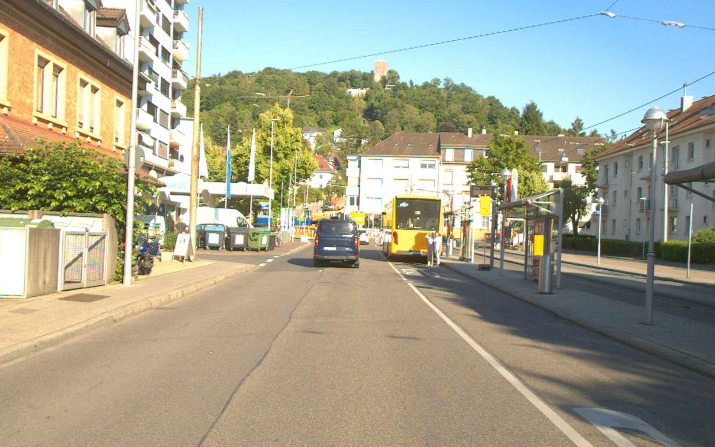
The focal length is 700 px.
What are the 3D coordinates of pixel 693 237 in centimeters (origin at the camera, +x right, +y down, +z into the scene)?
(2295, 92, 4738)

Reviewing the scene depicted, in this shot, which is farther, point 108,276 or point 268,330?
point 108,276

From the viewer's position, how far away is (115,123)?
29577 mm

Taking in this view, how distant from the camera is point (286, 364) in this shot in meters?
8.28

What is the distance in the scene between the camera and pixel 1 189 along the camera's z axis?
17.5 m

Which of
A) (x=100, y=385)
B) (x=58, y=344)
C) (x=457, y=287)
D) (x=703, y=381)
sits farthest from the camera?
(x=457, y=287)

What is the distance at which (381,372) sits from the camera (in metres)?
7.89

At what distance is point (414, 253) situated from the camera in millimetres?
34754

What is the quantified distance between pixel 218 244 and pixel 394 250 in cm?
1349

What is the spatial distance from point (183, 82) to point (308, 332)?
59837 millimetres

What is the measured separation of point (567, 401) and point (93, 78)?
24.7 m

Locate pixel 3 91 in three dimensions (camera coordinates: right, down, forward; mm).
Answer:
(-10086, -3572, 20095)

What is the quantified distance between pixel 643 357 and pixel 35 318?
29.9 ft

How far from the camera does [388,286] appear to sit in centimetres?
2086

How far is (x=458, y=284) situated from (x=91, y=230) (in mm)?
11129

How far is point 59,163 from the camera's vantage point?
17.5 m

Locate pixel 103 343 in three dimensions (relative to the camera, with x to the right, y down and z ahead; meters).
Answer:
(-3.61, 1.62, 9.99)

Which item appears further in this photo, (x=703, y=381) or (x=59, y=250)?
(x=59, y=250)

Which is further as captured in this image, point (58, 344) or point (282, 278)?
point (282, 278)

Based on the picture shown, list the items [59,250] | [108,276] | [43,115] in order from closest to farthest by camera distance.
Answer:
[59,250] → [108,276] → [43,115]

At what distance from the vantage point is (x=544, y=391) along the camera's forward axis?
704 cm

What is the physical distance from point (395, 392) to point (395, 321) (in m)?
5.49

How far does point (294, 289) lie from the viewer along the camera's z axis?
19.2 m
